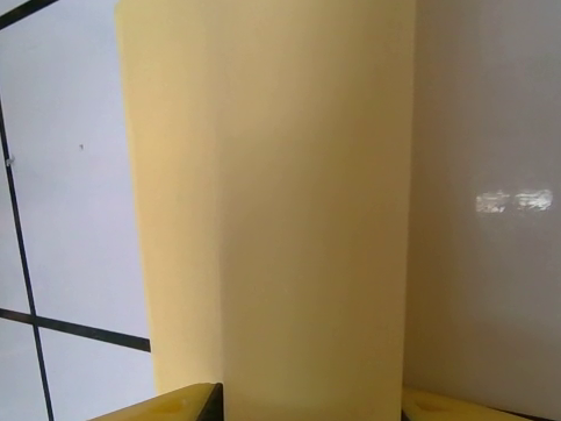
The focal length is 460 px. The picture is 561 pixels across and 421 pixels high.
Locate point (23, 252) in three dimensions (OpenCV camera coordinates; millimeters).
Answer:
(-91, 15, 163)

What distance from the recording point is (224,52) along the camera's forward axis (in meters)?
0.073

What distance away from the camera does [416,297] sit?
8.2 cm

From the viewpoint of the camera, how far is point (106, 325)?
140 millimetres

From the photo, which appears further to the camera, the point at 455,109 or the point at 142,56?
the point at 142,56

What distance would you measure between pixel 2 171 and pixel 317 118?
5.54 inches

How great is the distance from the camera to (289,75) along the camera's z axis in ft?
0.222

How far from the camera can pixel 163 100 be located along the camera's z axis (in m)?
0.113

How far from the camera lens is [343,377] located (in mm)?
70

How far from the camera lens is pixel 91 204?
0.136 metres

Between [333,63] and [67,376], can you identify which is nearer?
[333,63]

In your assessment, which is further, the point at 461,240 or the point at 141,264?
the point at 141,264

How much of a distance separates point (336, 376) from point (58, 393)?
13.4cm

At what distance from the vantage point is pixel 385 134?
6.8cm

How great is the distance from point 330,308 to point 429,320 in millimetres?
23

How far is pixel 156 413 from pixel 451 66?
0.243ft

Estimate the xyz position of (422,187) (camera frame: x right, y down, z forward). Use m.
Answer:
(0.025, -0.004, 0.079)

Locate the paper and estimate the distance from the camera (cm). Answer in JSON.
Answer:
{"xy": [293, 184], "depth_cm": 6.9}
